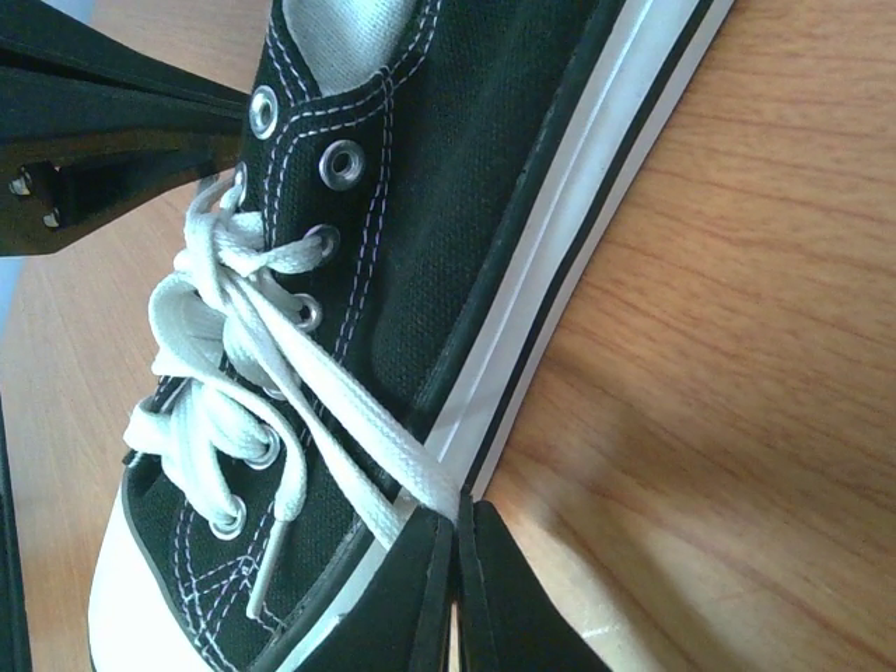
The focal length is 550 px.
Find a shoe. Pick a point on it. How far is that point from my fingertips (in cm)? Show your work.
Where the fingertips would meet: at (454, 529), depth ≈ 9.5 cm
Shoe: at (356, 314), depth ≈ 10.9 cm
Forward = object depth - fingertip depth = 10.9 - 9.5 = 1.4 cm
Right of the fingertips ≈ -1.9 cm
Down from the fingertips ≈ -3.8 cm
Straight-line distance = √(forward² + right² + down²) = √(1.4² + (-1.9)² + (-3.8)²) = 4.5 cm
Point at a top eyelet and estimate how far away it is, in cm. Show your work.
Location: (262, 105)
Opposite edges: (263, 86), (263, 139)
Size in pixels = 139 - 86 = 53 px
Physical size ≈ 1.0 cm
Depth = focal length × physical size / size in pixels = 550 × 1.0 / 53 = 10.4 cm
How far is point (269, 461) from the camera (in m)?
0.119
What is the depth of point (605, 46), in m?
0.081
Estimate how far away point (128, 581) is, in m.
0.134
